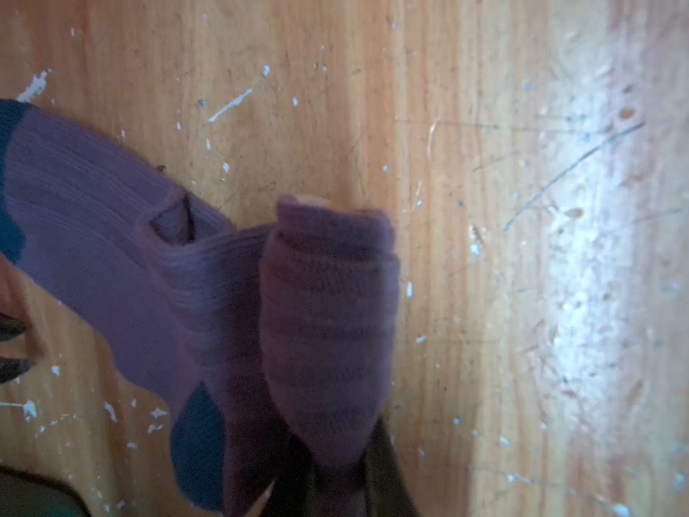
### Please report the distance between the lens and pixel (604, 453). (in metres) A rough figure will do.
around 0.08 metres

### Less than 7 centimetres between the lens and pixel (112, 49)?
no

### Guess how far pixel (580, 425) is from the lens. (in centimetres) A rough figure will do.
around 9 centimetres

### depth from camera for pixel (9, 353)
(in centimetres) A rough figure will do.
around 17 centimetres

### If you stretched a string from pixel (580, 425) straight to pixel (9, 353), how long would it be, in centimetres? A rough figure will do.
around 29 centimetres

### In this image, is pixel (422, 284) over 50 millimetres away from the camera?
yes

